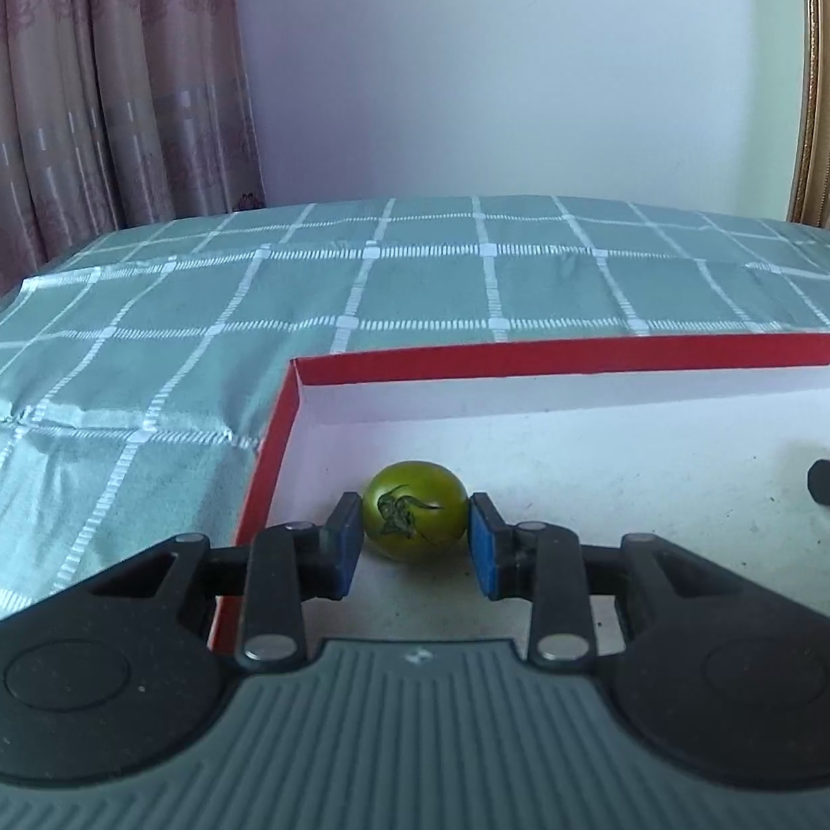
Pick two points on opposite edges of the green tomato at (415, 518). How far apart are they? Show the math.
Real span ≈ 3.1 cm
Edge pixels: (415, 460), (415, 562)
Span in the image = 562 − 460 = 102 px
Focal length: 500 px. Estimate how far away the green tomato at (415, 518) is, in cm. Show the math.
Depth = focal length × real span / span in the image = 500 × 3.1 / 102 = 15.2 cm
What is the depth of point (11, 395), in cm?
25.7
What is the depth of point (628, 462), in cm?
19.8
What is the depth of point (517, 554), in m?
0.101
